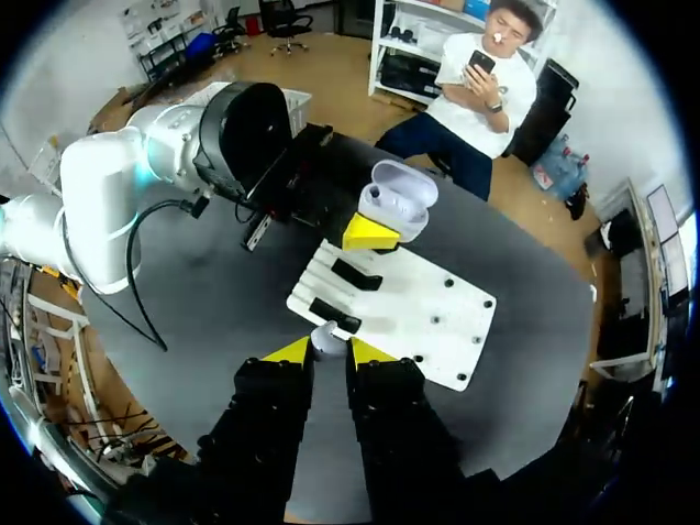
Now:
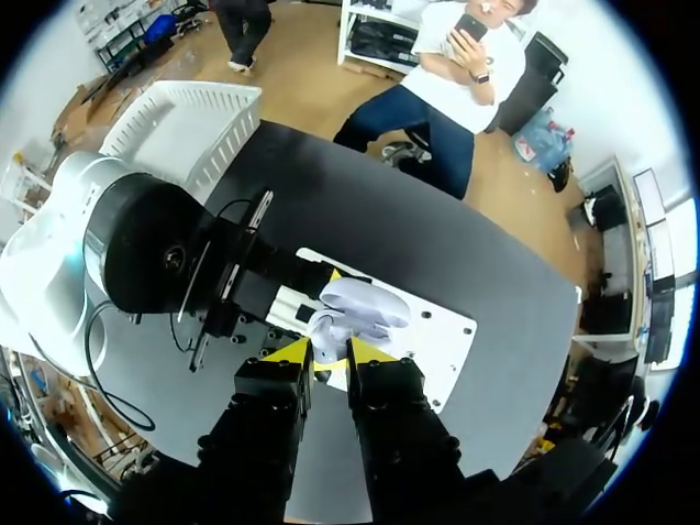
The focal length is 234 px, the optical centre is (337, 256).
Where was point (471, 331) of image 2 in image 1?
[492, 305]
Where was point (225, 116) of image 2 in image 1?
hidden
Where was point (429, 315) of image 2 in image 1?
[452, 283]
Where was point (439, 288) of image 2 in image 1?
[460, 264]
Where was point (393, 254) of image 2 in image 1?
hidden
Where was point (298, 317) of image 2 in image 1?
[333, 270]
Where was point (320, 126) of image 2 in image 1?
hidden
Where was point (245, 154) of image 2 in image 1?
hidden
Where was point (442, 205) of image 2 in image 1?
[463, 197]
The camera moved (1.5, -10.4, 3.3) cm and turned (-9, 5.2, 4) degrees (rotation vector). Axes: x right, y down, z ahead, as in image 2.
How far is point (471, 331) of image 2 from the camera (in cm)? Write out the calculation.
Match in image 1: (492, 305)
Lens distortion: too large to triangulate
Depth ≈ 30.8 cm
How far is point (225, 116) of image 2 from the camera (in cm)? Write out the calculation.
Match in image 1: hidden, so can't triangulate
Depth ≈ 36.1 cm
